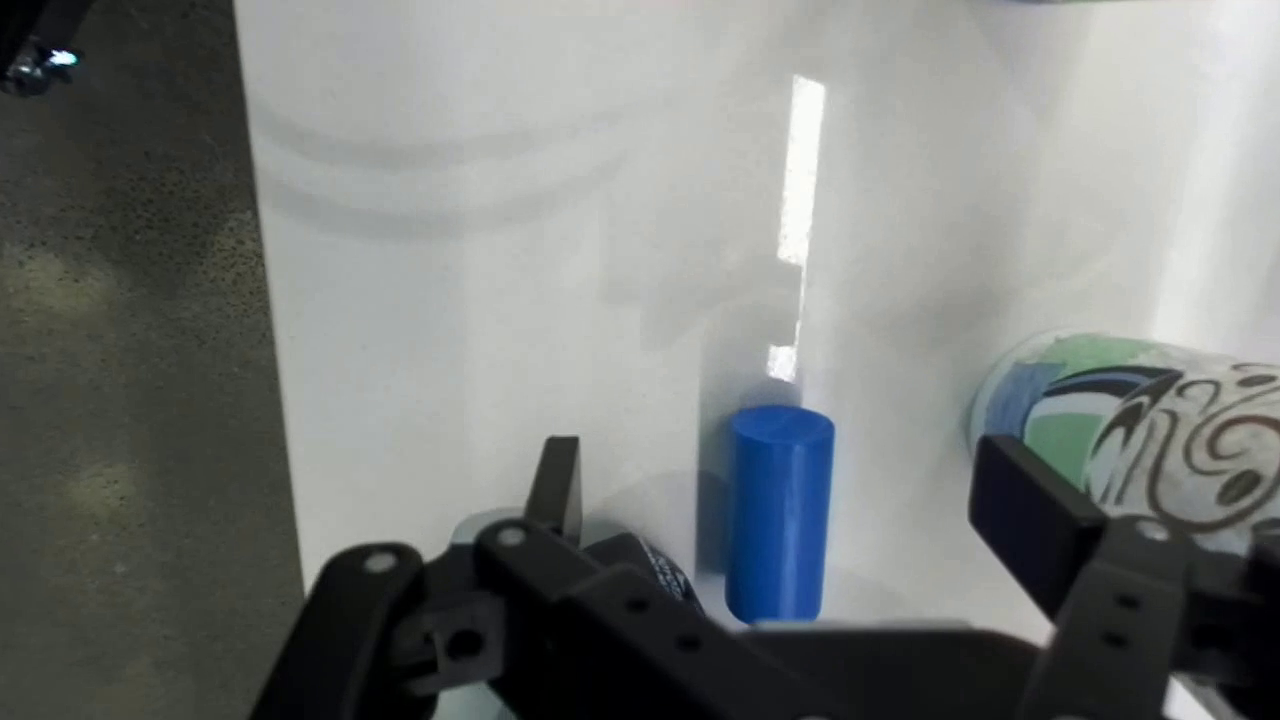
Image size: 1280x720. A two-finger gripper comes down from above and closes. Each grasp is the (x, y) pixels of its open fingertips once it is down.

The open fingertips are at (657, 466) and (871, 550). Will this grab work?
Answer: Yes

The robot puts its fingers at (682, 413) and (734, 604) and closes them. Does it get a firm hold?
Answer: No

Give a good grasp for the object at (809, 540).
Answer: [[694, 510], [843, 498]]

